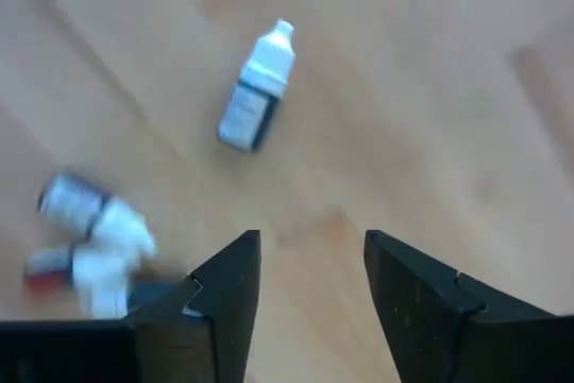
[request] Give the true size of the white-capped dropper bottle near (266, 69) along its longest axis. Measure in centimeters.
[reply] Based on the photo, the length of the white-capped dropper bottle near (266, 69) is estimated at 5.0 centimeters.
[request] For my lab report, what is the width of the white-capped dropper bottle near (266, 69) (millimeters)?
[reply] To grasp the white-capped dropper bottle near (266, 69), the gripper must open about 16 millimeters.
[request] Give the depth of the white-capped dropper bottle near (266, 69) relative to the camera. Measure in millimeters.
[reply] In this image, the depth of the white-capped dropper bottle near (266, 69) is roughly 120 millimeters.
